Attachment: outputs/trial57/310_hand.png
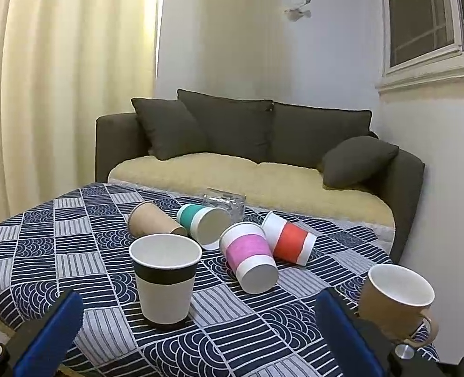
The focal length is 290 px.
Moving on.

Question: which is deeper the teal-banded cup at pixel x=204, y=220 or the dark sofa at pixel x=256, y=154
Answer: The dark sofa.

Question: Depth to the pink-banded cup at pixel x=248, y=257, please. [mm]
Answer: 376 millimeters.

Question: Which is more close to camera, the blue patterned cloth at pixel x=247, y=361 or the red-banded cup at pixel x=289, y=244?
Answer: The blue patterned cloth.

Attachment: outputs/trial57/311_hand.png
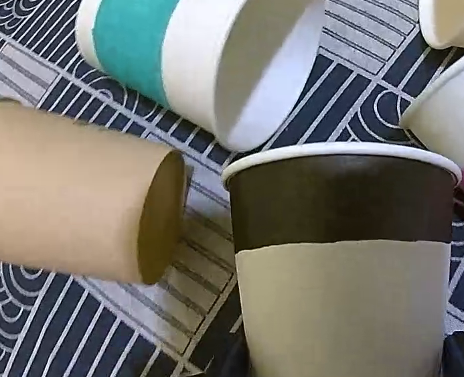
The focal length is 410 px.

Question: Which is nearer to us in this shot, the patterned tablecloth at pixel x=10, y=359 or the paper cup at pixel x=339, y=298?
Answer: The paper cup.

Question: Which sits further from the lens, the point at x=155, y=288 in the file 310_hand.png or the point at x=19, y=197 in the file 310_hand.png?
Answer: The point at x=19, y=197 in the file 310_hand.png.

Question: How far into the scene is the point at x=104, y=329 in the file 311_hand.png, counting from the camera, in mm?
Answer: 167 millimeters.

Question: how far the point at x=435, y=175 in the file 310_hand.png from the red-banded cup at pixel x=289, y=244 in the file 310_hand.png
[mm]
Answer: 732 millimeters.

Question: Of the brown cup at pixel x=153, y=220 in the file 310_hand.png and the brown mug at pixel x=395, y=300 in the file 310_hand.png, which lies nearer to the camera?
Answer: The brown mug.

